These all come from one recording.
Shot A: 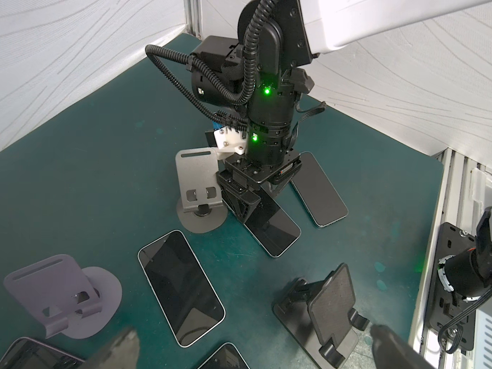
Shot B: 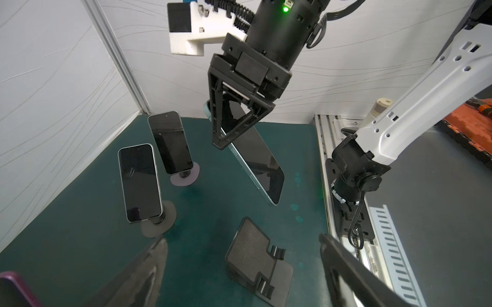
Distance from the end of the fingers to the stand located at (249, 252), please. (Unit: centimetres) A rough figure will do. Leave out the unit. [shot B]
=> 19
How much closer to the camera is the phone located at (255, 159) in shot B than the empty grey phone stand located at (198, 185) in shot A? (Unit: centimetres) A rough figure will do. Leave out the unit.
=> 12
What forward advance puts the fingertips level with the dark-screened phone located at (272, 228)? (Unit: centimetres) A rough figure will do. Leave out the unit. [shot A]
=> 29
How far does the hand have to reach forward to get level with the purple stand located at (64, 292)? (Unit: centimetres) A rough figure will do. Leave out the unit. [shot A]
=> 13
